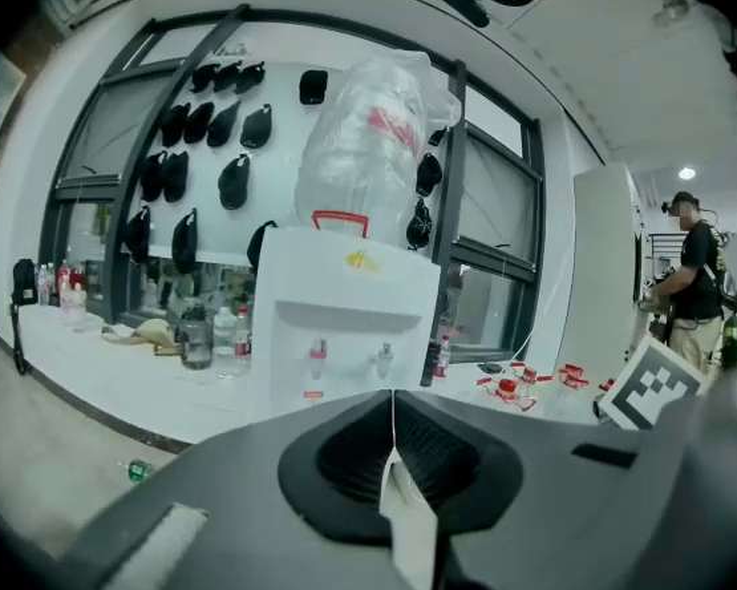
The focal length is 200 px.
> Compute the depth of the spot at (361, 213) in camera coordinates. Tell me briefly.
In camera coordinates, the spot at (361, 213) has a depth of 34.5 centimetres.
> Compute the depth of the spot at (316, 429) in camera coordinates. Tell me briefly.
In camera coordinates, the spot at (316, 429) has a depth of 7.1 centimetres.
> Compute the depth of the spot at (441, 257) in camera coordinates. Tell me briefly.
In camera coordinates, the spot at (441, 257) has a depth of 97.8 centimetres.
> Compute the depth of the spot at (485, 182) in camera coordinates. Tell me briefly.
In camera coordinates, the spot at (485, 182) has a depth of 104.4 centimetres.
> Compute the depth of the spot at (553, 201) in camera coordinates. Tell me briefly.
In camera coordinates, the spot at (553, 201) has a depth of 107.2 centimetres.
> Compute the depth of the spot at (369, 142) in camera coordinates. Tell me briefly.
In camera coordinates, the spot at (369, 142) has a depth of 31.1 centimetres.
